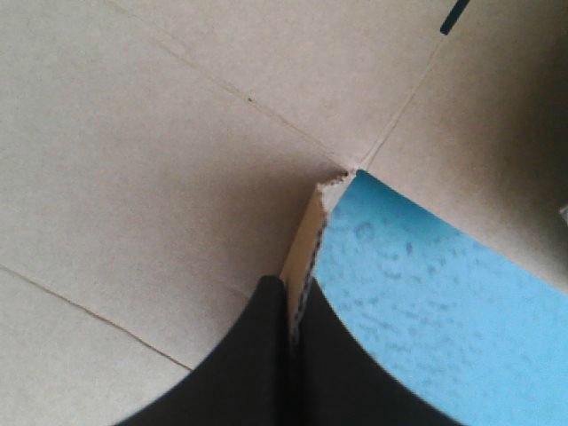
Operator: Say how far the spot at pixel x=131, y=327 is from the spot at pixel x=339, y=109. In centimetres, please. Just the number.
Robot: 12.4
Operator: please estimate depth for the spot at pixel x=411, y=370
In centimetres, please. Just the number.
Robot: 20.0
Operator: How far into the scene is the spot at pixel x=17, y=234, counting from the camera, in centimetres? Just the number.
Robot: 16.5
Operator: I'd like the distance from the camera to the spot at pixel x=469, y=397. In centimetres, please. Just the number.
Robot: 20.6
Operator: Please estimate how far the spot at pixel x=469, y=397 lies from the spot at pixel x=17, y=234. In centimetres, please. Just the number.
Robot: 20.7
Operator: the depth at the spot at pixel x=339, y=109, in centimetres? Just the number.
Robot: 18.5
Operator: Estimate how far from the lens the spot at pixel x=398, y=177 is. In centimetres, please. Just the number.
Robot: 19.2
Operator: depth from camera for the spot at pixel x=131, y=327
In centimetres, please. Just the number.
Robot: 17.8
